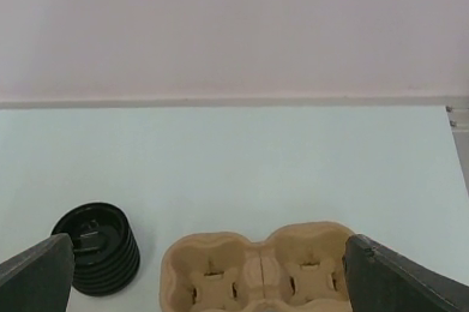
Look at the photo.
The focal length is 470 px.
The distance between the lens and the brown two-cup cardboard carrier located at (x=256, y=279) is 0.47 m.
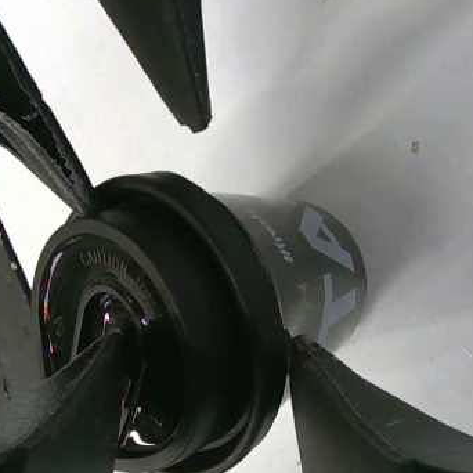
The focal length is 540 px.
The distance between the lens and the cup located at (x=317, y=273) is 0.16 m.
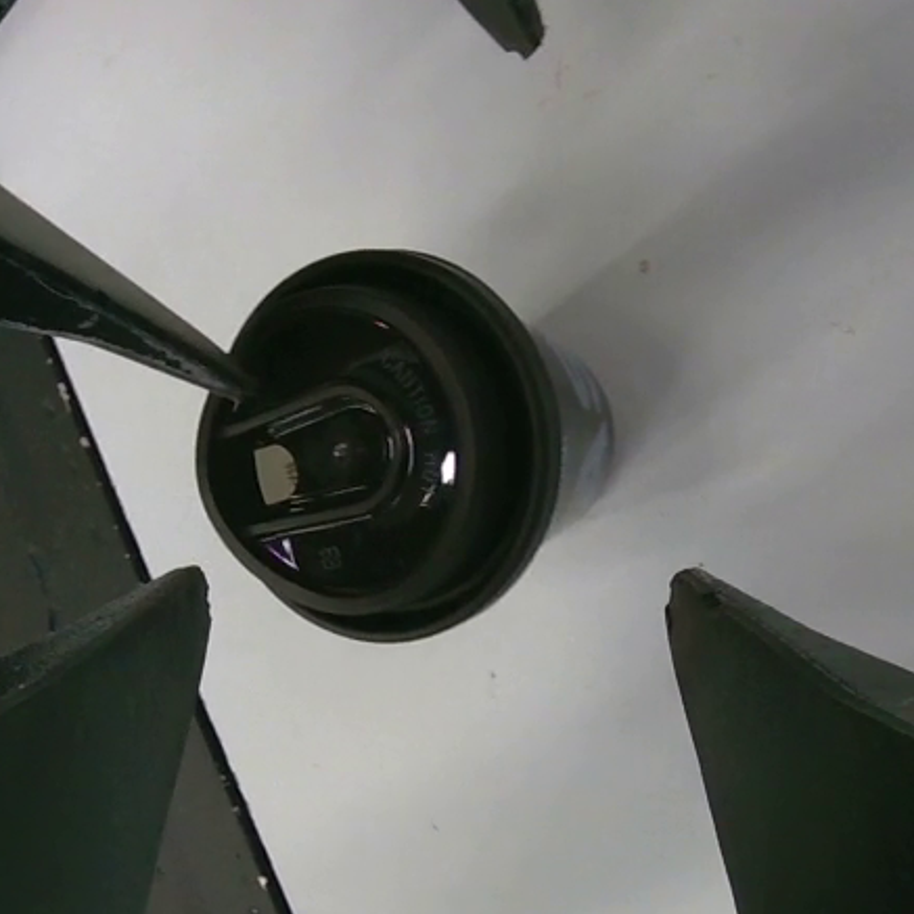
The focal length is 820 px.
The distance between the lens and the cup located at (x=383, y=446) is 0.17 m.
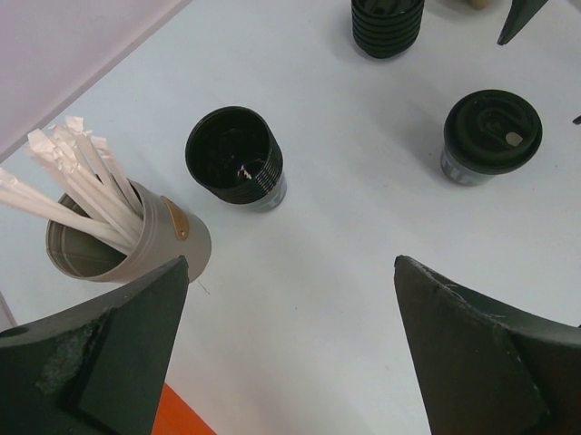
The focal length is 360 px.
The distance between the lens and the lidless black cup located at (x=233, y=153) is 0.41 m.
